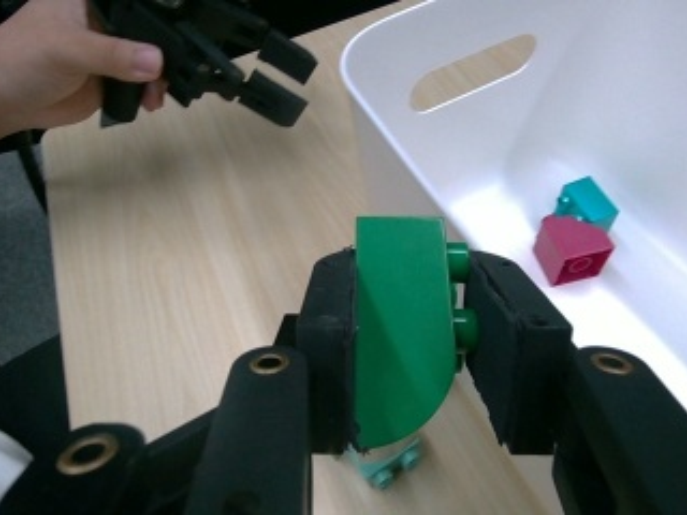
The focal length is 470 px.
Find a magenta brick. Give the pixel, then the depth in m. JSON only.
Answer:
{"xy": [572, 249], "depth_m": 0.259}

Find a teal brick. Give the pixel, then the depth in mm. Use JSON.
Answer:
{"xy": [589, 200], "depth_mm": 272}

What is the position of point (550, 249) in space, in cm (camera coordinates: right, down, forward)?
(12.4, -0.4, 27.0)

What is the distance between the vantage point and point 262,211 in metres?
0.352

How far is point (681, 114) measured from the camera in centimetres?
24.1

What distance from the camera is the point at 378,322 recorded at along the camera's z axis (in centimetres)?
9.3

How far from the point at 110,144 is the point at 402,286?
399 millimetres

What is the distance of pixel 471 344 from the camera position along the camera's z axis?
0.093m

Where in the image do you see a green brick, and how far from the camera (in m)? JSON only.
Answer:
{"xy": [402, 327], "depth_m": 0.093}

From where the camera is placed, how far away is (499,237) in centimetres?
30.7

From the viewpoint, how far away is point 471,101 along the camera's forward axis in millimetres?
266

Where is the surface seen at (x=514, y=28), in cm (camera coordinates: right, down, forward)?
(9.1, -12.2, 24.2)

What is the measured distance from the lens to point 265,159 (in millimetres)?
382

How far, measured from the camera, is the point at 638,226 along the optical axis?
0.291 m

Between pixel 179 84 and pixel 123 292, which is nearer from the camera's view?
pixel 179 84

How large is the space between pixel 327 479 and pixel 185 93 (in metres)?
0.236

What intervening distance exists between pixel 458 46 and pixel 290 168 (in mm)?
175

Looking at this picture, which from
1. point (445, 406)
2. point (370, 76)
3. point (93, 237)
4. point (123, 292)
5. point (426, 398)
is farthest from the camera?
point (93, 237)

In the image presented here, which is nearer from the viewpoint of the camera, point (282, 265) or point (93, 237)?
point (282, 265)

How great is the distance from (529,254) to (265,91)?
0.646 ft
